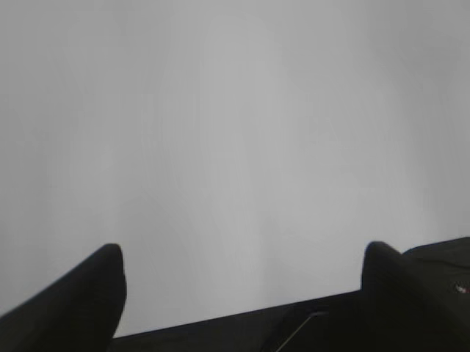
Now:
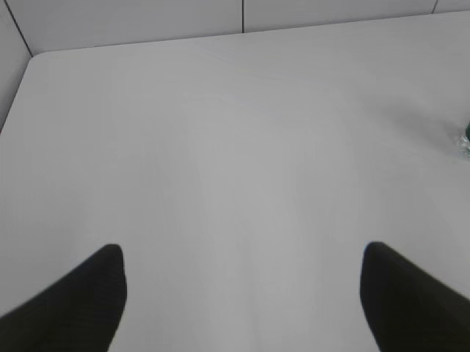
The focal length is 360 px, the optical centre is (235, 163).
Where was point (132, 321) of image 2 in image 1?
[119, 234]
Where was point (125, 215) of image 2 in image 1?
[96, 109]
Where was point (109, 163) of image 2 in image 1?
[66, 37]
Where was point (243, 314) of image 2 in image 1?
[241, 225]
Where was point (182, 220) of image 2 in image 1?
[166, 115]
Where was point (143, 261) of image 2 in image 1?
[124, 166]
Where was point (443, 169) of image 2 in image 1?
out of view
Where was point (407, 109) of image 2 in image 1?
out of view
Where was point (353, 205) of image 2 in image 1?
[376, 91]
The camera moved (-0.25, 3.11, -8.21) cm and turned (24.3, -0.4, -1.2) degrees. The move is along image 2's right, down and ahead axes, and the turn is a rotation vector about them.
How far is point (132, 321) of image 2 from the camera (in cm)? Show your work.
Same point in image 1: (119, 234)
Lens distortion: small
Without the rotation = (119, 234) rotated by (-24.3, 0.4, 1.2) degrees = (95, 416)
Disparity in y = 416 - 321 = 95 px
Pixels from centre = 416 - 163 = 253 px
Depth = (focal length × move down - pixels from centre × move ahead) / disparity = (360 × 3.11 - 253 × (-8.21)) / 95 = (1119.6 - (-2077.13)) / 95 = 3196.73 / 95 = 33.6 cm
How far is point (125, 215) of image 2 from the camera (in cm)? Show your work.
Same point in image 1: (96, 109)
Lens distortion: small
Without the rotation = (96, 109) rotated by (-24.3, 0.4, 1.2) degrees = (95, 262)
Disparity in y = 262 - 215 = 47 px
Pixels from centre = 262 - 163 = 99 px
Depth = (focal length × move down - pixels from centre × move ahead) / disparity = (360 × 3.11 - 99 × (-8.21)) / 47 = (1119.6 - (-812.79)) / 47 = 1932.39 / 47 = 41.1 cm
